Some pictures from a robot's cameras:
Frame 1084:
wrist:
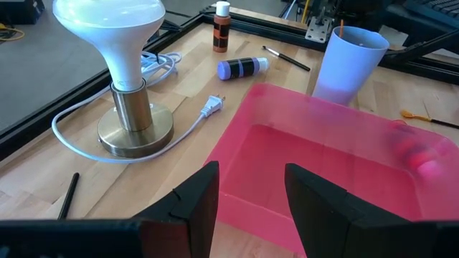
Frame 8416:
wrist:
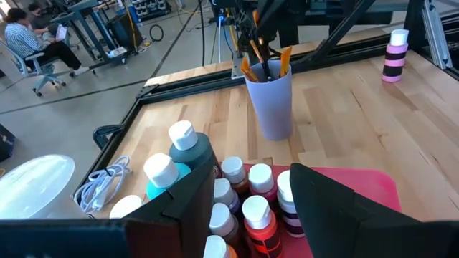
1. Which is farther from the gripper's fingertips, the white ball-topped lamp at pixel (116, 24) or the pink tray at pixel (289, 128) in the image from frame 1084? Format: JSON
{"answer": "pink tray"}
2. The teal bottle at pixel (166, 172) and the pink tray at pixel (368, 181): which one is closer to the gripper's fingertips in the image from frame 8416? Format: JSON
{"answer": "teal bottle"}
